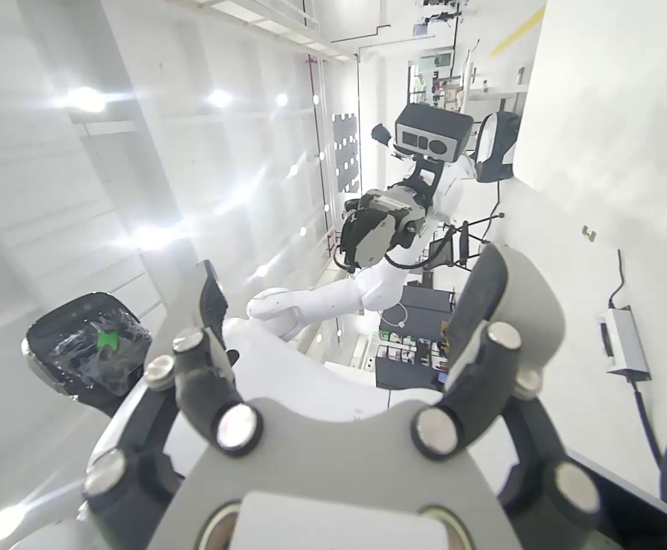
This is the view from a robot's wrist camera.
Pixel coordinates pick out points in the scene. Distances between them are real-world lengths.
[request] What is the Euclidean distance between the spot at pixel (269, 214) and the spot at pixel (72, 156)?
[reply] 3.4 m
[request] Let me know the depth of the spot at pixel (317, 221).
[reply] 7.8 m
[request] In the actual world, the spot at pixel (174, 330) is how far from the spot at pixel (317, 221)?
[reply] 7.9 m
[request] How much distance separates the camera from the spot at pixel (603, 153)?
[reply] 0.3 m
